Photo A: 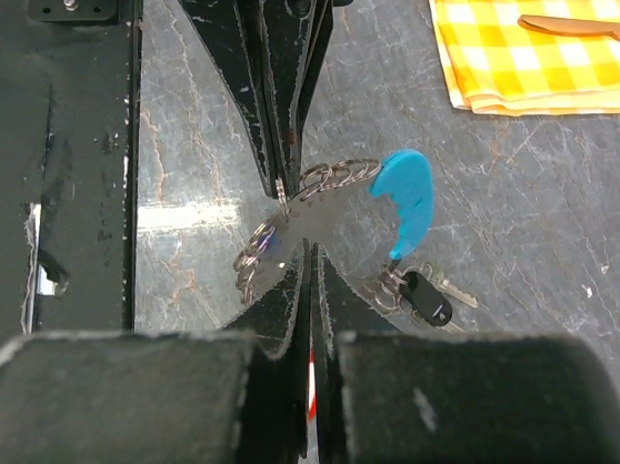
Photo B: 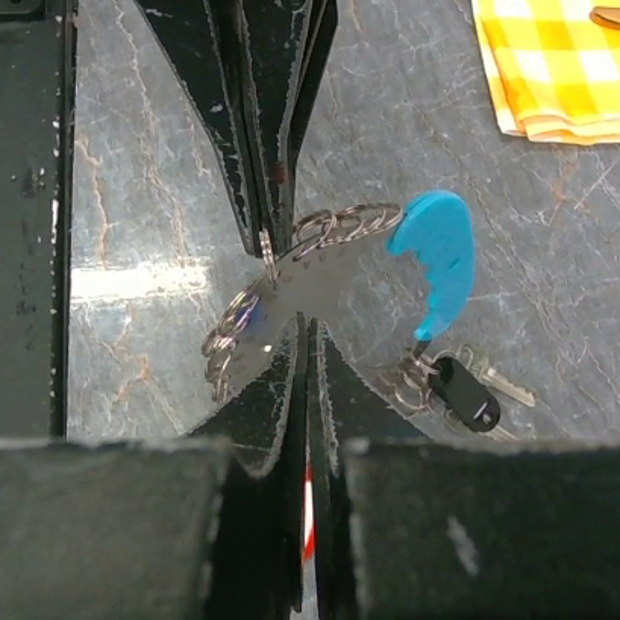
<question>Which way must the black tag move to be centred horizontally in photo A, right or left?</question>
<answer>Left</answer>
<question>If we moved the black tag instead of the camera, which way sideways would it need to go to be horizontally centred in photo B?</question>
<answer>Left</answer>
